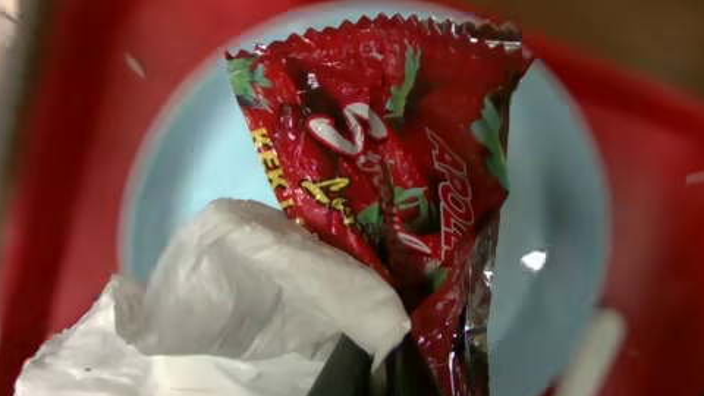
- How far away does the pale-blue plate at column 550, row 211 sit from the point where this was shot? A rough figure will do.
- about 19 cm
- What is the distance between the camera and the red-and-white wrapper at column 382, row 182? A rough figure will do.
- about 9 cm
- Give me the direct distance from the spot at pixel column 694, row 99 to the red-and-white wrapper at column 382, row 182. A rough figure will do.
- about 19 cm
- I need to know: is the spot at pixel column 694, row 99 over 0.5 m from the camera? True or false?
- false
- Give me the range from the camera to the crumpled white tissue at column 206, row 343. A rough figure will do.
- about 9 cm
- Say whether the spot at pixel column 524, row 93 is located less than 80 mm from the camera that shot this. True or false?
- false
